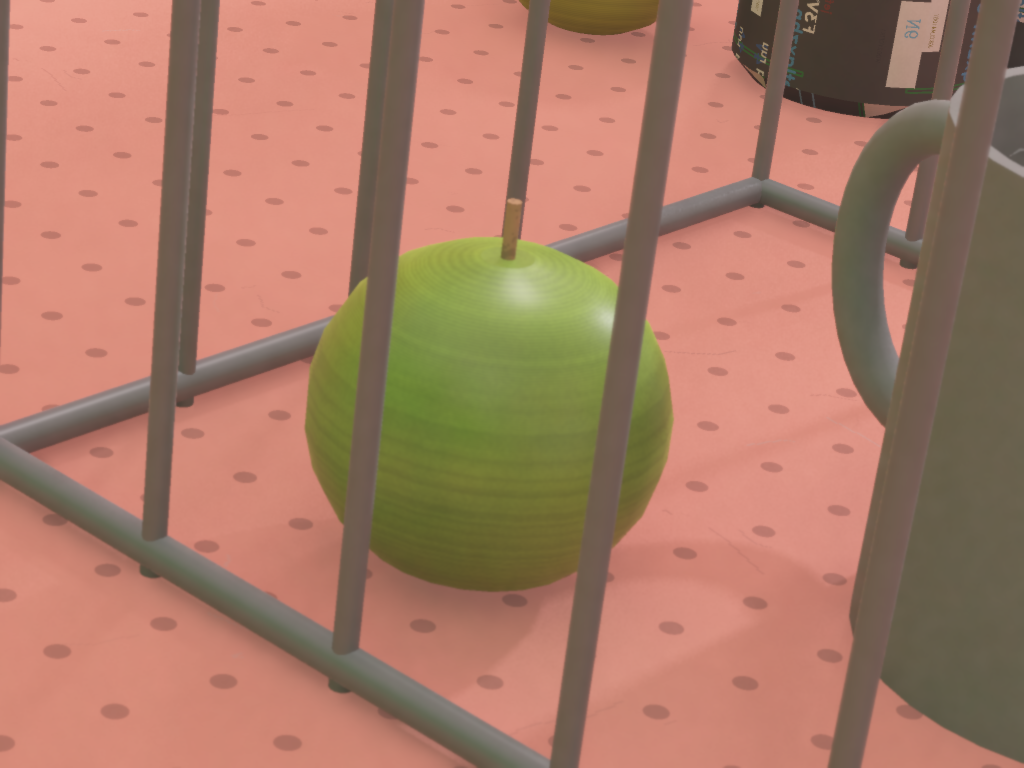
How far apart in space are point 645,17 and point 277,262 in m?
0.21

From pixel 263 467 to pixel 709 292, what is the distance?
142 millimetres

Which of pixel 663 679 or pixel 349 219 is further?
pixel 349 219

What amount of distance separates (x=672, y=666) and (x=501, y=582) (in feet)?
0.10

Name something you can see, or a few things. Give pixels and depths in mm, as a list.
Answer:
- mug (973, 431): 390 mm

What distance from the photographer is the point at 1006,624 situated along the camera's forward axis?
1.294ft

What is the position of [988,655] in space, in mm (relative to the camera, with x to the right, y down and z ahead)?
(77, 44, 398)

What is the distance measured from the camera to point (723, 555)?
453mm

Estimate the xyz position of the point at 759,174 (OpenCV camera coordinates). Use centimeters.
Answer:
(6.2, -5.2, 61.5)

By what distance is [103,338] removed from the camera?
0.51 metres

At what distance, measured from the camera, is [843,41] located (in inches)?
26.76

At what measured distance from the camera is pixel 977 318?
386 millimetres

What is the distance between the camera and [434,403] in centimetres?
39.8

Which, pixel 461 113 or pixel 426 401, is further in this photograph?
pixel 461 113

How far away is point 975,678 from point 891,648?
0.02m

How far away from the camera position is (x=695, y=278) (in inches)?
22.52

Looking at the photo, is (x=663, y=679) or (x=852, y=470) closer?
(x=663, y=679)

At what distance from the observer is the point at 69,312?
516 mm
